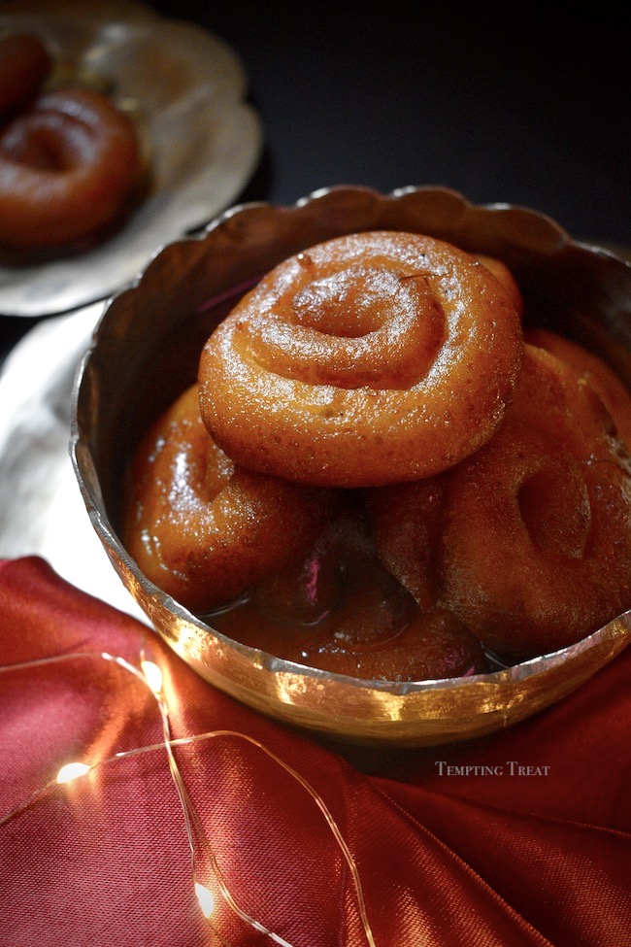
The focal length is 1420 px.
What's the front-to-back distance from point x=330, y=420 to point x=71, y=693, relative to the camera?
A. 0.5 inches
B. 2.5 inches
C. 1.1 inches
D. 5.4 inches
B

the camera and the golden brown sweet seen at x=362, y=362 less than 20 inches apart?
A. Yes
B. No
A

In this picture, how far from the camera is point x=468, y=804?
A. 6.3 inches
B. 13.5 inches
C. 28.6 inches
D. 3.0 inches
B

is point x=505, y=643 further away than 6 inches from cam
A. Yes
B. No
A

